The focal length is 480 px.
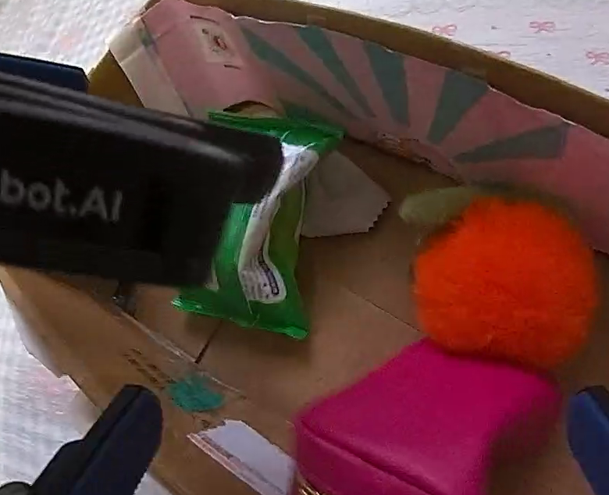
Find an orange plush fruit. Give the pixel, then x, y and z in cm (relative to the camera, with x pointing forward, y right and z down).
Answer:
(506, 279), at (15.3, 6.8, 1.1)

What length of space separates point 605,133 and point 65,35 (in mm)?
535

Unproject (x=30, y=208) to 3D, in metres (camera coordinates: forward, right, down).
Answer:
(0.066, -0.043, -0.006)

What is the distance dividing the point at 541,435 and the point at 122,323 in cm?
20.7

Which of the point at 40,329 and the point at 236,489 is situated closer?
the point at 236,489

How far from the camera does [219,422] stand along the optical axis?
0.18 meters

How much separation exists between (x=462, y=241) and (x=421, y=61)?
0.218ft

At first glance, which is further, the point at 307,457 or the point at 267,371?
the point at 267,371

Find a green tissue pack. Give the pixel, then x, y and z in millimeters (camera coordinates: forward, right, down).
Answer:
(260, 260), at (216, -20, 6)

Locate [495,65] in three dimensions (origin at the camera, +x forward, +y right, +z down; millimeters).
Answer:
(138, 60, -59)

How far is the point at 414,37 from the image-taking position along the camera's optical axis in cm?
15.3

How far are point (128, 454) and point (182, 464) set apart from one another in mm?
53

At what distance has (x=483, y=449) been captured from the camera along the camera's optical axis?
117 mm

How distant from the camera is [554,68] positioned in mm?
230

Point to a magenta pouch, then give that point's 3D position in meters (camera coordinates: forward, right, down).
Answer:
(424, 463), at (0.114, 0.030, 0.056)

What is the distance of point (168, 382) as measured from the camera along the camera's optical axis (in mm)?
194

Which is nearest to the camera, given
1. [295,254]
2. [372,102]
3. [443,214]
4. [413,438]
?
[413,438]

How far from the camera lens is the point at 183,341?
0.857 feet

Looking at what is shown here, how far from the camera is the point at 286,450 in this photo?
18.0 centimetres

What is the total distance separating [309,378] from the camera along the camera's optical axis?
228 millimetres
